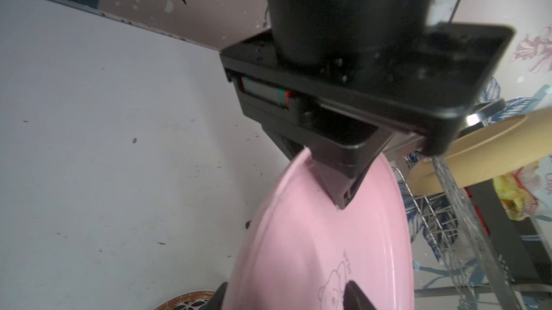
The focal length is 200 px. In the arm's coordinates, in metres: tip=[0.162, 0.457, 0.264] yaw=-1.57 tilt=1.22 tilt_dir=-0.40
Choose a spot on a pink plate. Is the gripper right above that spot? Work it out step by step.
Pink plate: at (314, 246)
Where the gripper would land: (131, 308)
Gap right in the picture ~ 0.020 m
Gap up in the picture ~ 0.022 m
Picture right, in the arm's axes = (cos(yaw), sin(yaw)) = (cos(-1.57), sin(-1.57)) = (0.001, -1.000)
Picture up, in the arm's axes = (-sin(yaw), cos(yaw)) = (1.000, 0.001)
Move = gap right * picture right + gap up * picture up = 0.020 * (0.001, -1.000) + 0.022 * (1.000, 0.001) = (0.022, -0.020) m
New position = tip + move = (0.162, 0.457) + (0.022, -0.020) = (0.184, 0.437) m
Length of the move = sqrt(0.022**2 + (-0.020)**2) = 0.030 m
Lined up (within 0.02 m)? 0.030 >= 0.02, so no
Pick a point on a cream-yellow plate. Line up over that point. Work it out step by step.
Cream-yellow plate: at (492, 151)
Where the gripper would land: (131, 308)
Gap right in the picture ~ 0.196 m
Gap up in the picture ~ 0.127 m
Picture right, in the arm's axes = (cos(yaw), sin(yaw)) = (cos(-1.57), sin(-1.57)) = (0.001, -1.000)
Picture up, in the arm's axes = (-sin(yaw), cos(yaw)) = (1.000, 0.001)
Move = gap right * picture right + gap up * picture up = 0.196 * (0.001, -1.000) + 0.127 * (1.000, 0.001) = (0.127, -0.196) m
New position = tip + move = (0.162, 0.457) + (0.127, -0.196) = (0.289, 0.261) m
Length of the move = sqrt(0.127**2 + (-0.196)**2) = 0.234 m
Lined up before moving (within 0.02 m)? 0.234 >= 0.02, so no
